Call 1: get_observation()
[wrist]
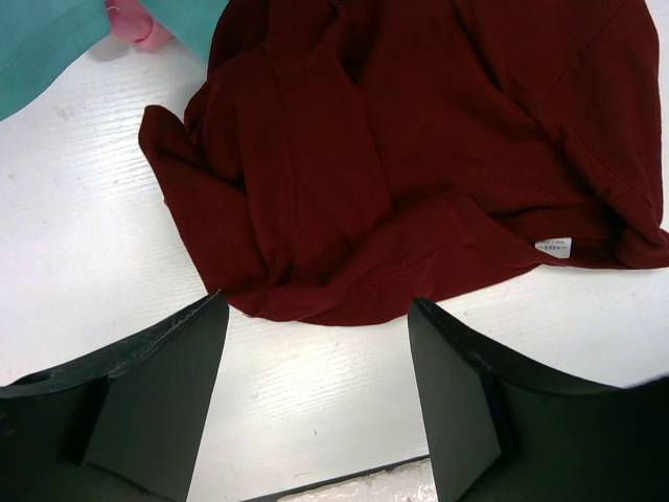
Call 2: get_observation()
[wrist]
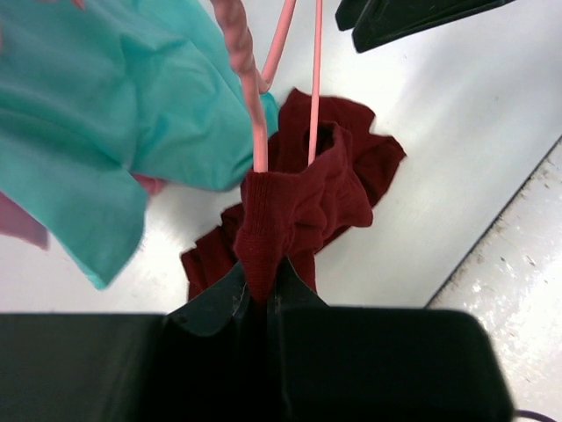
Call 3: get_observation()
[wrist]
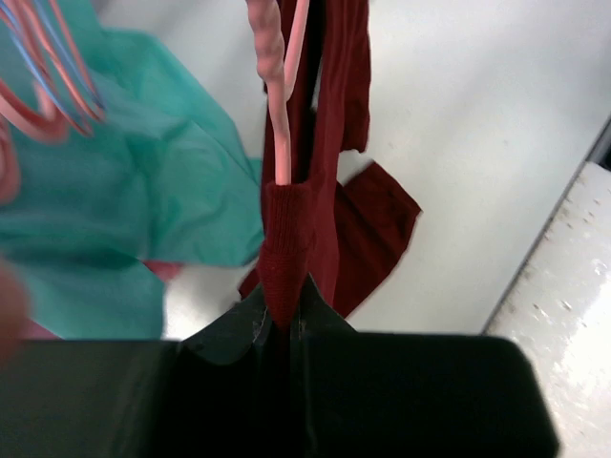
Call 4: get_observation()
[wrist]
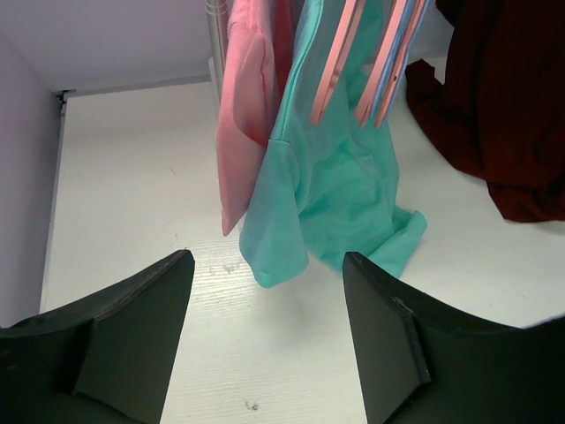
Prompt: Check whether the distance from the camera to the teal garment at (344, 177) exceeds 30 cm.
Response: yes

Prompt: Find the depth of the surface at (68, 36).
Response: The surface at (68, 36) sits about 57.2 cm away.

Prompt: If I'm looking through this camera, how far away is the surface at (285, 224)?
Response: Roughly 30.1 cm from the viewpoint.

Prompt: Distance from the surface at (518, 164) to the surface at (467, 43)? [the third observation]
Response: Roughly 18.5 cm in a straight line.

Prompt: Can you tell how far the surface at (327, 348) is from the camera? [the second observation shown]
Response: Looks like 3.4 cm.

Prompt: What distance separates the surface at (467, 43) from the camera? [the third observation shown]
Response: Estimated at 51.3 cm.

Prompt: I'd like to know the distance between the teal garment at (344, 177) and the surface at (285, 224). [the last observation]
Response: roughly 26.5 cm

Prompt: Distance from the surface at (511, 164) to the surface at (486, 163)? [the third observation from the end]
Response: 3.1 cm

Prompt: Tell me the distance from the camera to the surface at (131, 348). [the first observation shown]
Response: Roughly 9.3 cm from the viewpoint.

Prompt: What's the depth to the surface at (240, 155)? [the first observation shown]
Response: Roughly 24.6 cm from the viewpoint.

